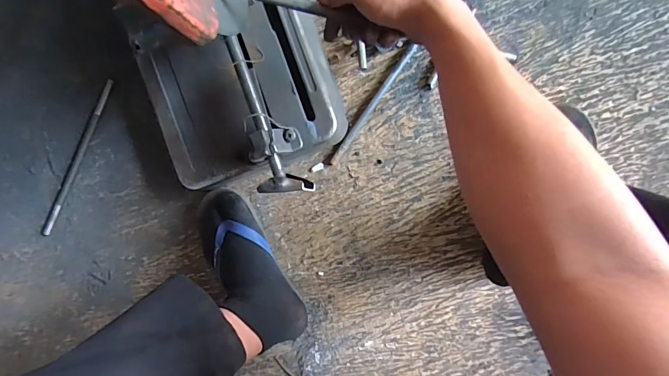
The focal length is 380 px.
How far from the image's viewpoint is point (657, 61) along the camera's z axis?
19.00 inches

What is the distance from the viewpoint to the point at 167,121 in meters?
0.567

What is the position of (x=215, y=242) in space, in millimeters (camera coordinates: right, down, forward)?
(-182, 83, 590)

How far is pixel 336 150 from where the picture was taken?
591 mm

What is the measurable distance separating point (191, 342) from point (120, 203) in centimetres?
36.1

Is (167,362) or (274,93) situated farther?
(274,93)

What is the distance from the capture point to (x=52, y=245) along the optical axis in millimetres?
703

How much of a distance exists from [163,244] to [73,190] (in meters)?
0.189

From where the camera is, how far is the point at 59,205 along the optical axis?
0.693 meters

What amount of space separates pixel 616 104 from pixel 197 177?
59.8cm

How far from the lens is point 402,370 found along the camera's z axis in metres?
0.607

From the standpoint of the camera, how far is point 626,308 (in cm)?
17.5

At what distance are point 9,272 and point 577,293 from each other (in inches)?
35.29

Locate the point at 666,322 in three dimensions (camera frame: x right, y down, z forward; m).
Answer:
(0.148, 0.060, 0.165)

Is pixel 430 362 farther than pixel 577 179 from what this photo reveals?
Yes

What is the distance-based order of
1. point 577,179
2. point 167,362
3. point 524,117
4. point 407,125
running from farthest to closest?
point 407,125
point 167,362
point 524,117
point 577,179

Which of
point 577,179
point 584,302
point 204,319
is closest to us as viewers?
point 584,302

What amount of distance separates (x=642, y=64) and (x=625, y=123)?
0.080 meters

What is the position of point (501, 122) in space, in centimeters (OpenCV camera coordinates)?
(11.0, -4.3, 24.3)

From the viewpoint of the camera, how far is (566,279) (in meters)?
0.201

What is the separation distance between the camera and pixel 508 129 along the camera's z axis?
239mm

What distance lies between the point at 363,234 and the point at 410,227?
0.241 feet

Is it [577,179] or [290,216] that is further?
[290,216]
